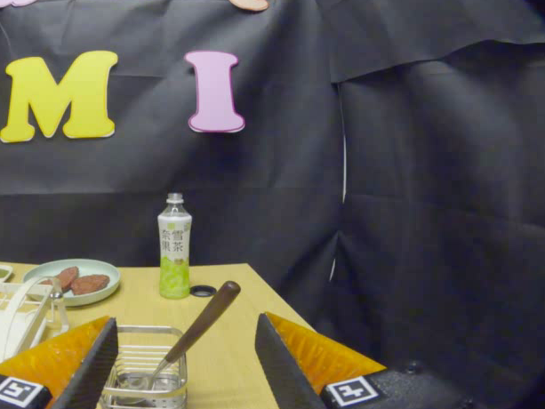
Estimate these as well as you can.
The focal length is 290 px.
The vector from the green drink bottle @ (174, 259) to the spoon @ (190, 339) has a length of 316 millimeters.
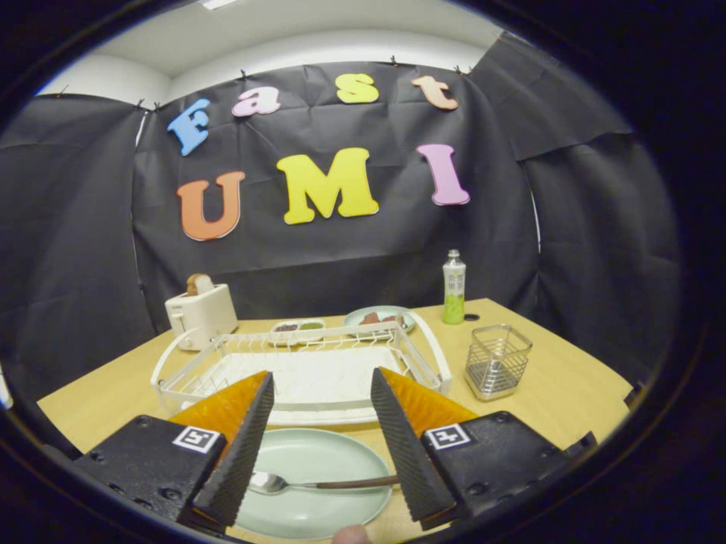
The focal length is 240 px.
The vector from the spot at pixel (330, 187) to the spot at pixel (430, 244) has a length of 446 millimeters.
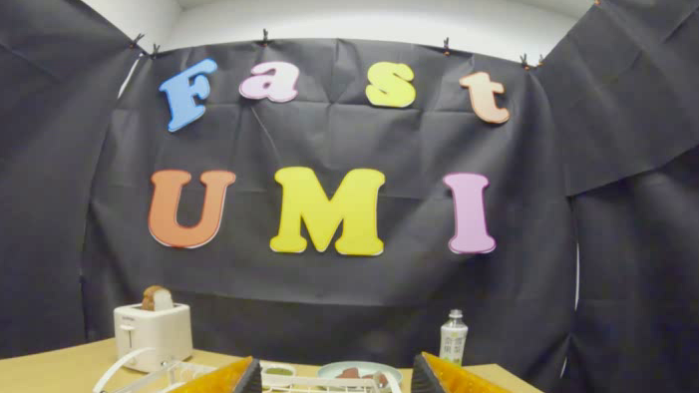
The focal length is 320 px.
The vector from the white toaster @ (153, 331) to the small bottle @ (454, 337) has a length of 649 millimeters.
